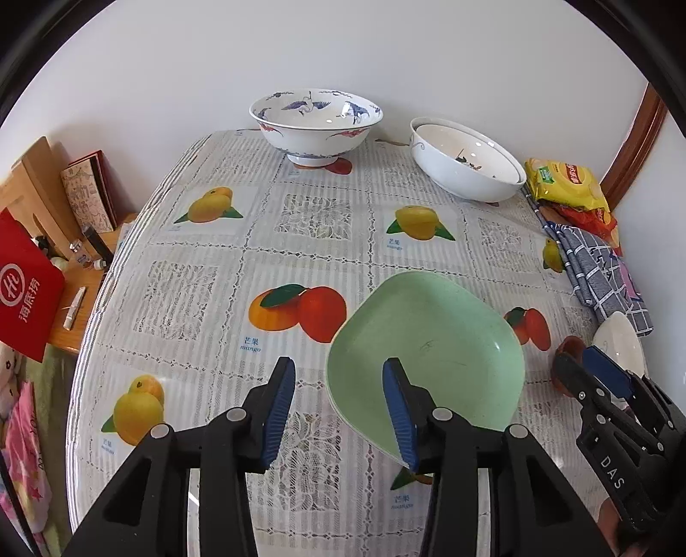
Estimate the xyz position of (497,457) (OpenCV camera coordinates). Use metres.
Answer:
(0.050, 0.050, 0.061)

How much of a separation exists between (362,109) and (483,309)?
0.330 meters

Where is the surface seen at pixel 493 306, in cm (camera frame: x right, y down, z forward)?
(16.5, 0.9, 24.6)

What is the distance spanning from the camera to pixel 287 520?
0.136m

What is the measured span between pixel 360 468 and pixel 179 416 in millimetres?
144

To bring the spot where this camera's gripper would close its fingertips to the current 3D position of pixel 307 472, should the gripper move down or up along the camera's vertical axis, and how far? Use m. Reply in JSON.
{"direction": "down", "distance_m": 0.089}

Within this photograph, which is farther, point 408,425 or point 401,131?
point 401,131

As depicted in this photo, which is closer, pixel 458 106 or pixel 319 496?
pixel 319 496

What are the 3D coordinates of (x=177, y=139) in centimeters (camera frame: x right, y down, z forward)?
(-32.1, -31.7, 38.1)

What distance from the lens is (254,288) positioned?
8.98 inches

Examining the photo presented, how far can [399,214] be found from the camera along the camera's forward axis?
289 millimetres

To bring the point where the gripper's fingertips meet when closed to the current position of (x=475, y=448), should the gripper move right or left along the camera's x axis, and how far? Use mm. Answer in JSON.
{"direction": "right", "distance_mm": 39}

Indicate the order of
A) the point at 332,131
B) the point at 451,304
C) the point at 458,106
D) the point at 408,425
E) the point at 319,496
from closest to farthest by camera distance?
1. the point at 408,425
2. the point at 319,496
3. the point at 451,304
4. the point at 332,131
5. the point at 458,106

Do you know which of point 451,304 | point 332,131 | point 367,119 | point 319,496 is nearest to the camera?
point 319,496

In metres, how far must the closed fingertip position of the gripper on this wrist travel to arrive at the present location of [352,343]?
0.057

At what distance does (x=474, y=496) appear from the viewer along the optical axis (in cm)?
4.3

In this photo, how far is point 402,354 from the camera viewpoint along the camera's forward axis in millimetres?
199

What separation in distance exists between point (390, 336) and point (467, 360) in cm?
7.1

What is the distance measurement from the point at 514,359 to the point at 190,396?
0.261m

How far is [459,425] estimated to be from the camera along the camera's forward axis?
69mm

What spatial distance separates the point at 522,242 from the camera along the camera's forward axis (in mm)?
301

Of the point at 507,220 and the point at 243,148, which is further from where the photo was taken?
the point at 243,148

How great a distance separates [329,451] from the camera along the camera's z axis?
168mm

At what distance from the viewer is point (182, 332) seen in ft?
0.651

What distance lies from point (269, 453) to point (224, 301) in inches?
6.92

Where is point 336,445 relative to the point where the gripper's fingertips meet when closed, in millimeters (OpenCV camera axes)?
(-1, 72, 40)

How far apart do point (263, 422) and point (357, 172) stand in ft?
1.123
